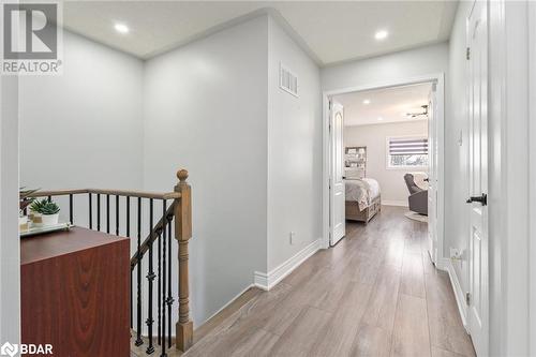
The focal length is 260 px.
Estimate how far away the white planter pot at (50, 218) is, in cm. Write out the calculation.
Opposite edges: (41, 220), (59, 218)
True span ≈ 9.7 cm
Span in pixels = √((59 - 41)² + (220 - 218)²) = 18 px
Depth = focal length · true span / span in pixels = 260 · 9.7 / 18 = 140.1 cm
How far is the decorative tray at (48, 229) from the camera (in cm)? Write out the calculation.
Opposite edges: (19, 233), (71, 224)
True span ≈ 27.9 cm
Span in pixels = √((71 - 19)² + (233 - 224)²) = 53 px
Depth = focal length · true span / span in pixels = 260 · 27.9 / 53 = 136.9 cm
